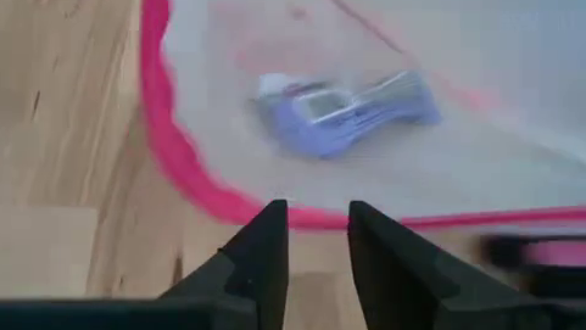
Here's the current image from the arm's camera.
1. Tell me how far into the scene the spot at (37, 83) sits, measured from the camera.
It's roughly 0.212 m from the lens.
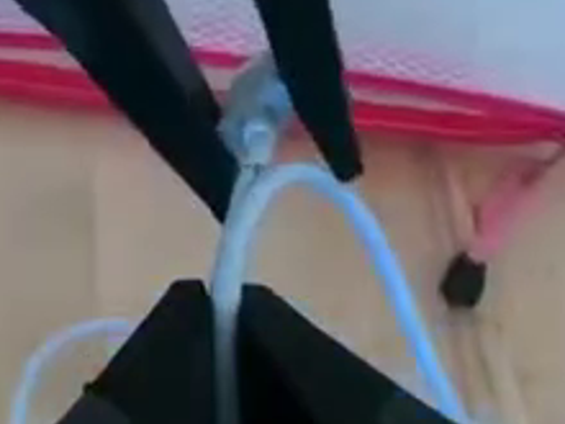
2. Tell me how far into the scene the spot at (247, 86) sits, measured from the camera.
It's roughly 0.135 m from the lens.
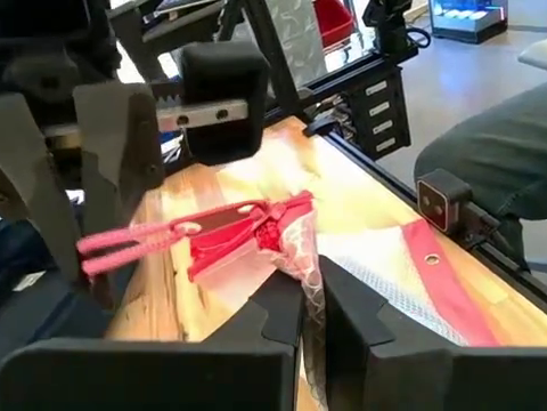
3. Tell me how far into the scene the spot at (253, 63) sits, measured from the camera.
It's roughly 0.180 m from the lens.
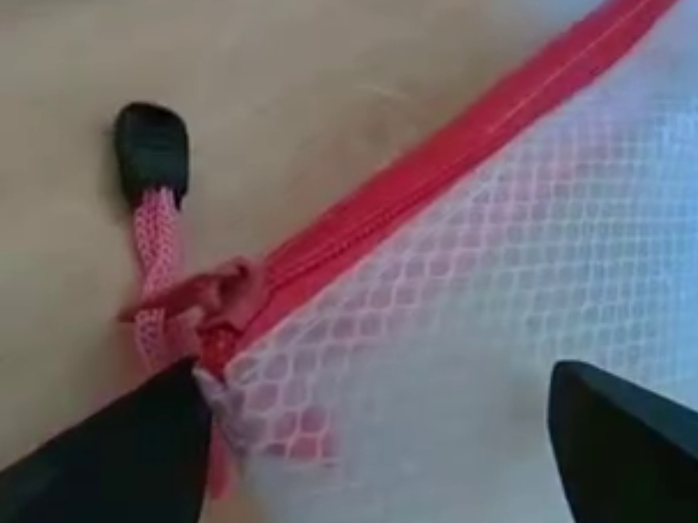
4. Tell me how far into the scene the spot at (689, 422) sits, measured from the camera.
It's roughly 0.084 m from the lens.
